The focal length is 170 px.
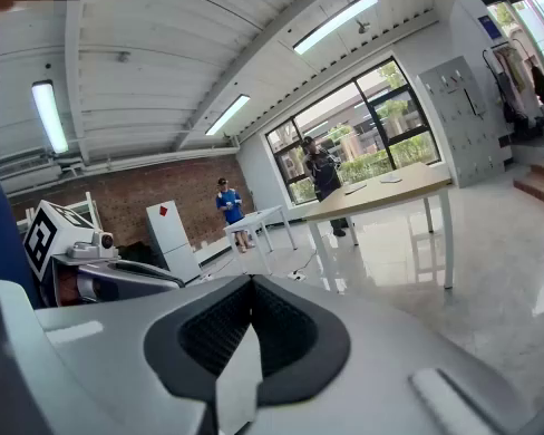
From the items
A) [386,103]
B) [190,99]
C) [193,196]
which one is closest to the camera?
[190,99]

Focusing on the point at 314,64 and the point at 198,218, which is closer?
the point at 314,64

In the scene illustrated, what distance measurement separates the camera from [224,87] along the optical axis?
184.0cm

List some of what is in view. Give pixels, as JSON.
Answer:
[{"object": "table", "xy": [390, 190]}]

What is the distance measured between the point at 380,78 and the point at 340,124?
1.237 m

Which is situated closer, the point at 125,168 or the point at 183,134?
the point at 125,168

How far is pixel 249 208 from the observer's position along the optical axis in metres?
4.734

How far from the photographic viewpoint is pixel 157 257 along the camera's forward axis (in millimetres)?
2610

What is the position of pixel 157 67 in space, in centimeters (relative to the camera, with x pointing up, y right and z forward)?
(166.8, -126.9, 119.0)

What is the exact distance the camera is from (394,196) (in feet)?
2.809

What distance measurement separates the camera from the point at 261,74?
6.907 feet

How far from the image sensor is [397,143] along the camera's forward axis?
2.655 metres

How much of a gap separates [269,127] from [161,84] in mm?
2796

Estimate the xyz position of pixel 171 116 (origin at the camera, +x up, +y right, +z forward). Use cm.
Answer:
(166.3, -167.6, 220.4)

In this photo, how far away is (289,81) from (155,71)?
2336 millimetres

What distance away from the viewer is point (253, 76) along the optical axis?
2.084 metres

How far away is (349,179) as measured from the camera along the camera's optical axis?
11.544 feet

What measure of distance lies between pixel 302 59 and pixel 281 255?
10.361 ft
